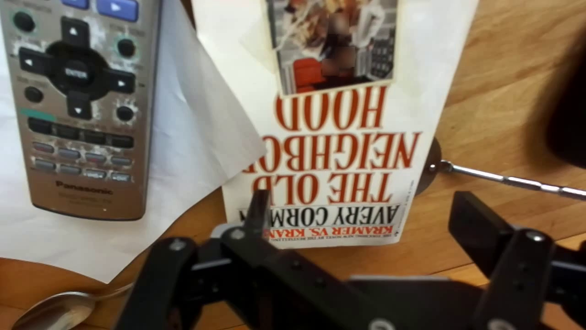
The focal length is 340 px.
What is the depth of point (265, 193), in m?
0.15
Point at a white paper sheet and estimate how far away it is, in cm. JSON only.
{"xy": [208, 143], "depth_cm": 15.9}
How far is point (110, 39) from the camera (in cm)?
12.0
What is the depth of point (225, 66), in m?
0.13
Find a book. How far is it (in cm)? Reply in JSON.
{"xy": [336, 67], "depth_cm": 13.6}
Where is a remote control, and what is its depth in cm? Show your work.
Pixel: (82, 42)
Opposite edges: (16, 110), (151, 110)
Span in pixels = 151 - 16 = 135 px
Physical span ≈ 5.2 cm
Distance = focal length * physical span / span in pixels = 340 * 5.2 / 135 = 13.1 cm
